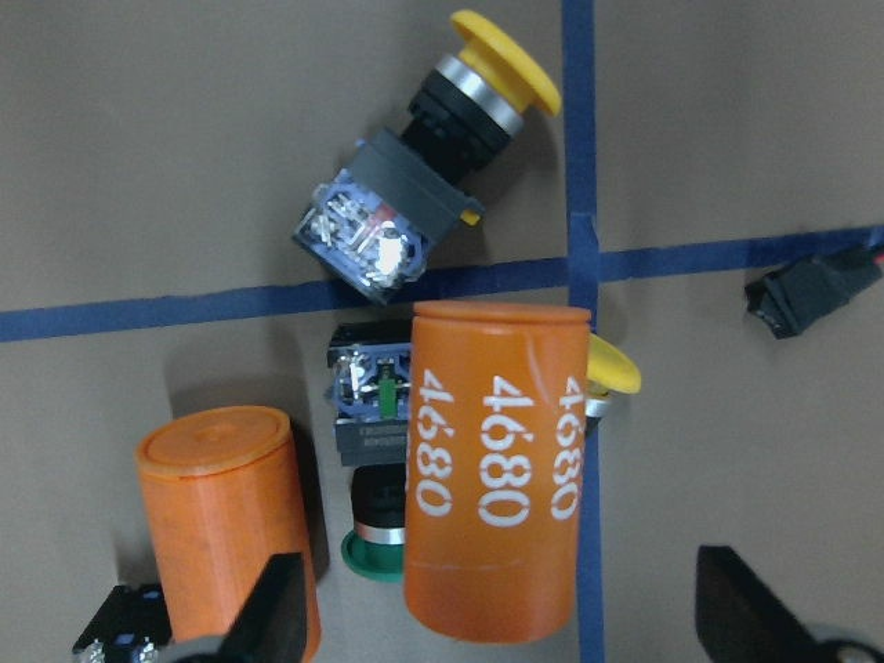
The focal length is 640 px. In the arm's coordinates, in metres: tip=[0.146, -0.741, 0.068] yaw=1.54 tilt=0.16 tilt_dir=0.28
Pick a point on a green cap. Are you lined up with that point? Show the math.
Green cap: at (369, 557)
Going straight down, the gripper lands at: (495, 563)
Offset right in the image ≈ -0.035 m
Offset up in the image ≈ -0.024 m
Image right, in the arm's axes = (cos(yaw), sin(yaw)) = (cos(1.54), sin(1.54)) = (0.031, 1.000)
Image up, in the arm's axes = (-sin(yaw), cos(yaw)) = (-1.000, 0.031)
Move = offset right × image right + offset up × image up = -0.035 × (0.031, 1.000) + (-0.024) × (-1.000, 0.031) = (0.023, -0.036) m
New position = tip + move = (0.146, -0.741) + (0.023, -0.036) = (0.169, -0.777) m
Distance to move = √(0.023² + (-0.036)²) = 0.043 m
Lined up (within 0.02 m)? 0.043 ≥ 0.02, so no
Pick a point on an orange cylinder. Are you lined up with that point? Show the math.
Orange cylinder: at (496, 485)
Going straight down, the gripper lands at: (495, 563)
Offset right in the image ≈ -0.002 m
Offset up in the image ≈ 0.028 m
Image right, in the arm's axes = (cos(yaw), sin(yaw)) = (cos(1.54), sin(1.54)) = (0.031, 1.000)
Image up, in the arm's axes = (-sin(yaw), cos(yaw)) = (-1.000, 0.031)
Move = offset right × image right + offset up × image up = -0.002 × (0.031, 1.000) + 0.028 × (-1.000, 0.031) = (-0.028, -0.001) m
New position = tip + move = (0.146, -0.741) + (-0.028, -0.001) = (0.118, -0.742) m
Distance to move = √((-0.028)² + (-0.001)²) = 0.028 m
Lined up (within 0.02 m)? 0.028 ≥ 0.02, so no
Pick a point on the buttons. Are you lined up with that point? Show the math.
Buttons: at (395, 216)
Going straight down, the gripper lands at: (495, 563)
Offset right in the image ≈ -0.024 m
Offset up in the image ≈ 0.083 m
Image right, in the arm's axes = (cos(yaw), sin(yaw)) = (cos(1.54), sin(1.54)) = (0.031, 1.000)
Image up, in the arm's axes = (-sin(yaw), cos(yaw)) = (-1.000, 0.031)
Move = offset right × image right + offset up × image up = -0.024 × (0.031, 1.000) + 0.083 × (-1.000, 0.031) = (-0.084, -0.021) m
New position = tip + move = (0.146, -0.741) + (-0.084, -0.021) = (0.062, -0.762) m
Distance to move = √((-0.084)² + (-0.021)²) = 0.087 m
Lined up (within 0.02 m)? 0.087 ≥ 0.02, so no
